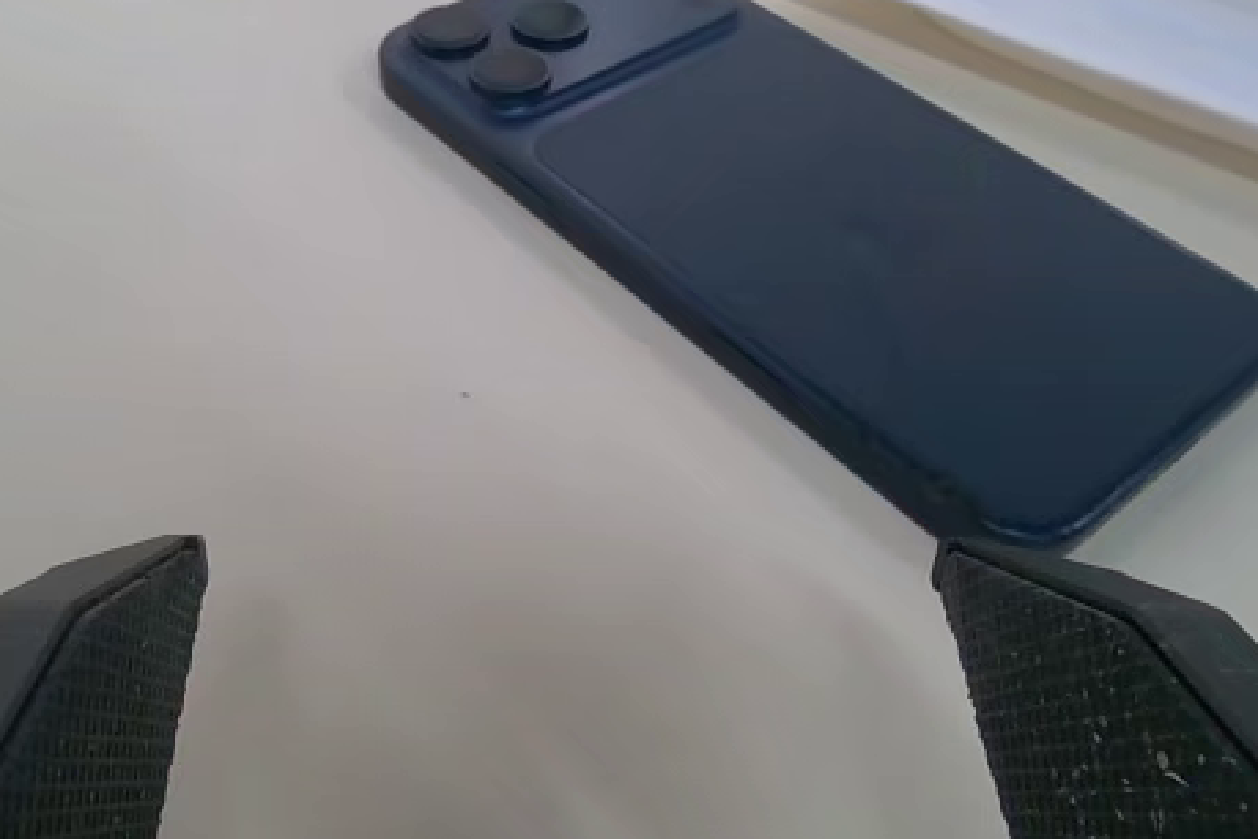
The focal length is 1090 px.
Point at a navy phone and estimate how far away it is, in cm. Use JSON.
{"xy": [927, 360], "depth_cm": 16.2}
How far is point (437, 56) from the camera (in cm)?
21.4
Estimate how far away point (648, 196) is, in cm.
18.7
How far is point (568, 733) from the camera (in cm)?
13.0
